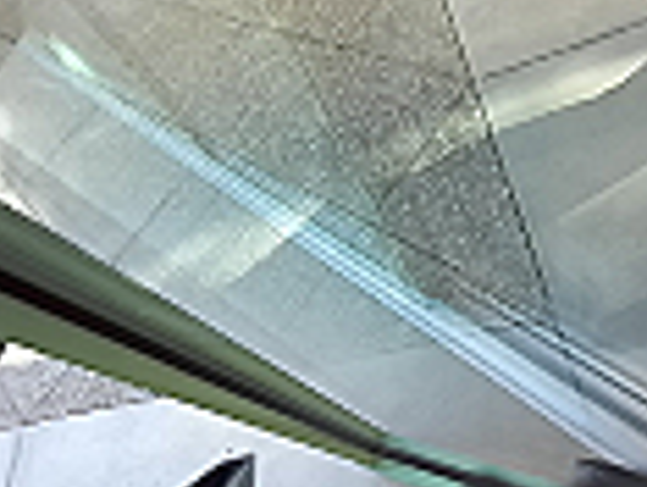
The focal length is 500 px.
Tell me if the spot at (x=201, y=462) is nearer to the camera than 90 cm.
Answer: No.
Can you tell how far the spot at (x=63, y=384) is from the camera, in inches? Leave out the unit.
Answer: 63.0
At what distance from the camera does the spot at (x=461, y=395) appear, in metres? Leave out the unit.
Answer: 1.158
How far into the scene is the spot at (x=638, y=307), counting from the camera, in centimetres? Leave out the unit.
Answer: 106.0
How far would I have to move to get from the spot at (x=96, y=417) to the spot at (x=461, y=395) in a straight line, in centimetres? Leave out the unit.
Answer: 106.6
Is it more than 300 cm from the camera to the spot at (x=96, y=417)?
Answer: No.
